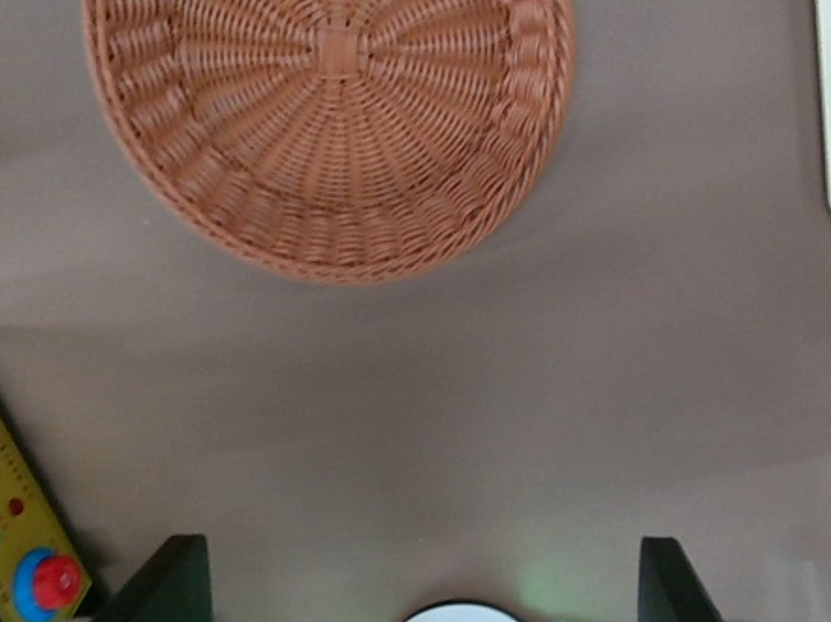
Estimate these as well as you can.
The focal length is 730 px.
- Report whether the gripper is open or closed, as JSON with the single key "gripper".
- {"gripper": "open"}
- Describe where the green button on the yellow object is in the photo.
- The large button on the yellow object is red, not green, and it is near the bottom left corner.
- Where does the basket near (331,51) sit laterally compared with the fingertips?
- Left 8.5 cm
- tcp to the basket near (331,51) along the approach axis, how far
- ~34.3 cm
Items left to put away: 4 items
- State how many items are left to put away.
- There are 4 items left to put away.
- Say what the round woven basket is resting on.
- The woven basket is resting on a plain greyish-brown surface.
